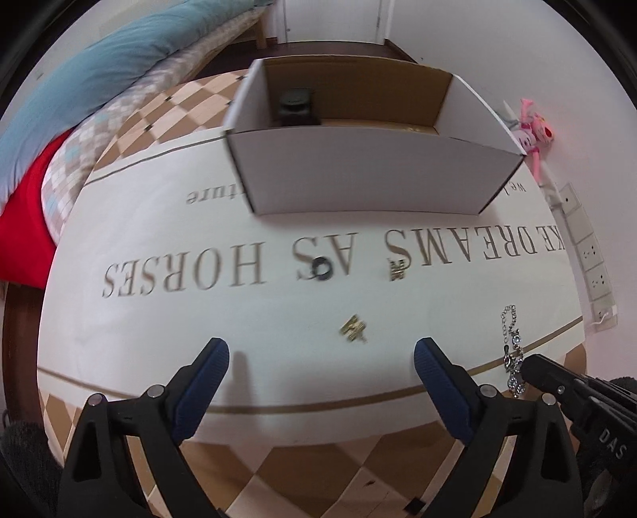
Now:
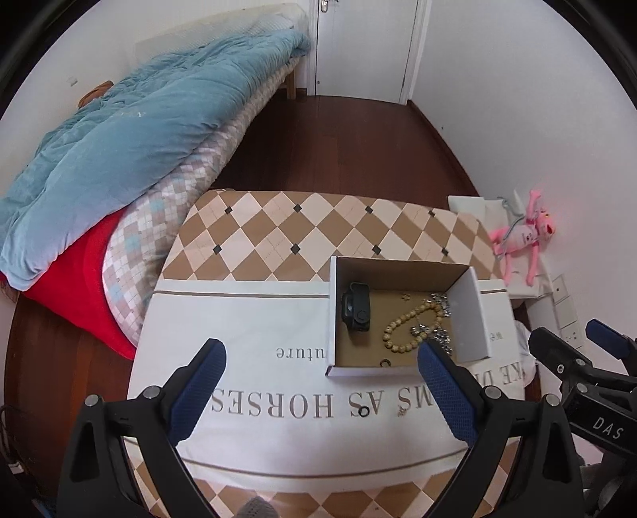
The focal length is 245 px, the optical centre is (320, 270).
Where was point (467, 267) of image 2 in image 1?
[450, 75]
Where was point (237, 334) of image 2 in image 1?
[147, 192]
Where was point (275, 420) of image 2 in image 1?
[172, 297]
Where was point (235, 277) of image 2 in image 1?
[160, 141]
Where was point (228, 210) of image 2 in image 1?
[168, 99]
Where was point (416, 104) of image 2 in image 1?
[394, 42]
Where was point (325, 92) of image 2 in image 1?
[297, 39]
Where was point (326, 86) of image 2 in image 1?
[297, 32]
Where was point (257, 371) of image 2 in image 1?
[159, 227]
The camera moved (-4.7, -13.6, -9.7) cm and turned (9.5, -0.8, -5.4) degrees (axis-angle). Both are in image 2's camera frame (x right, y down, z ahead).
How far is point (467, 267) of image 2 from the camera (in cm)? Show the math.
In image 1: (450, 75)
Lens distortion: too large to triangulate
Depth ≈ 26.8 cm
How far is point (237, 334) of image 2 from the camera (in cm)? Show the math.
In image 1: (147, 192)
Lens distortion: too large to triangulate
Depth ≈ 28.4 cm
